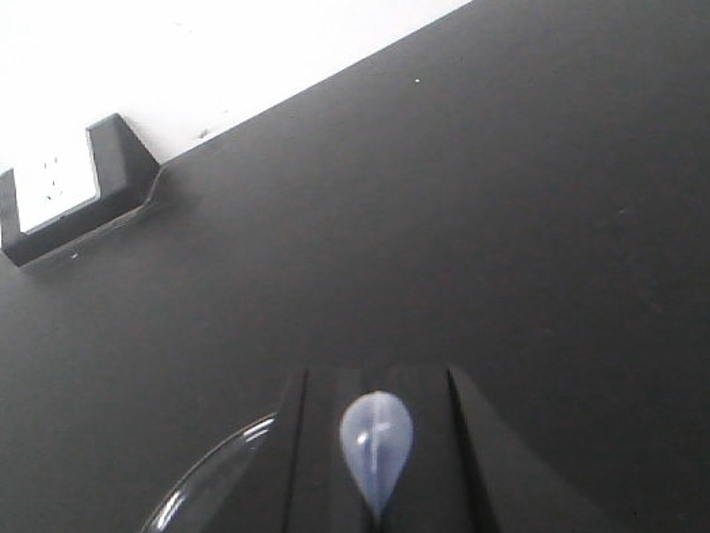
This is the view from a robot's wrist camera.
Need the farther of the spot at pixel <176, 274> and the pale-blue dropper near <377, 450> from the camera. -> spot at pixel <176, 274>
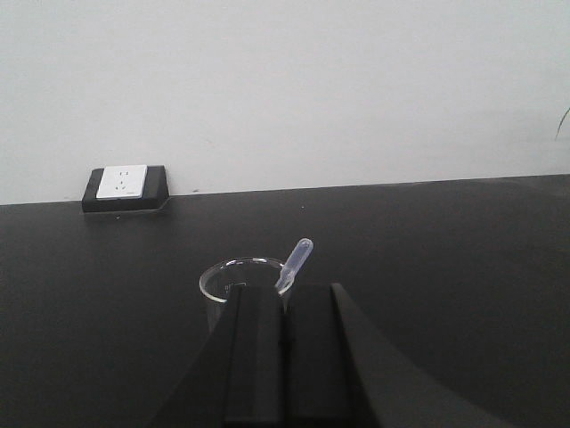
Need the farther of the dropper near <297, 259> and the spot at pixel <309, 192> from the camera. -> spot at pixel <309, 192>
